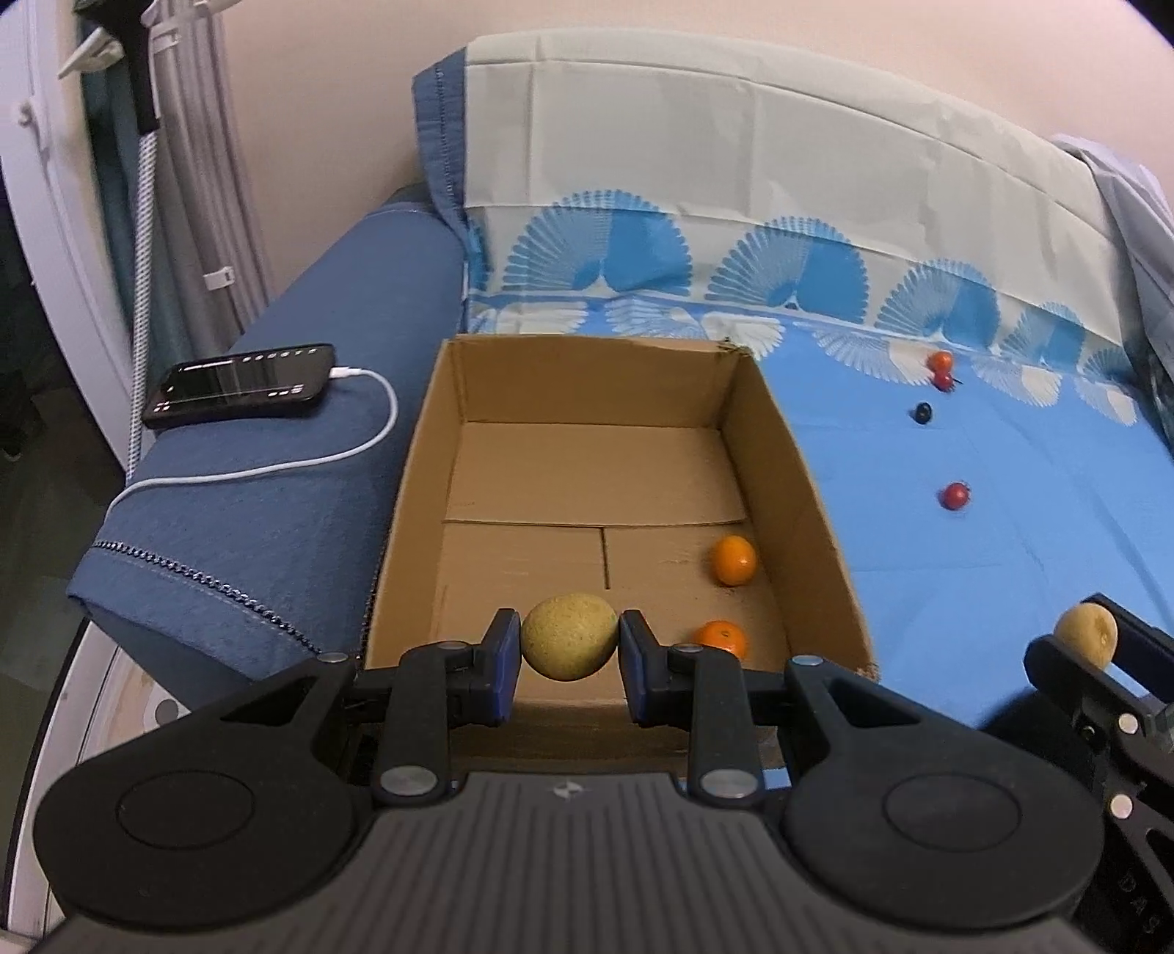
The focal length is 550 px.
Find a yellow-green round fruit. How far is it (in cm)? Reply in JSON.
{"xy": [569, 635], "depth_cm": 13.2}
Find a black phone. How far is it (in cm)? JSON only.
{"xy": [239, 384], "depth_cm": 35.5}
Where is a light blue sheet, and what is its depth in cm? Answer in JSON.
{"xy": [991, 573], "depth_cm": 45.3}
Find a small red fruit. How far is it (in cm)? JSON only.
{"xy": [954, 496], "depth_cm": 51.3}
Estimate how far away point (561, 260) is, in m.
0.736
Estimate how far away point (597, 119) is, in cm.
62.2
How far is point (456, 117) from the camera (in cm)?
62.2
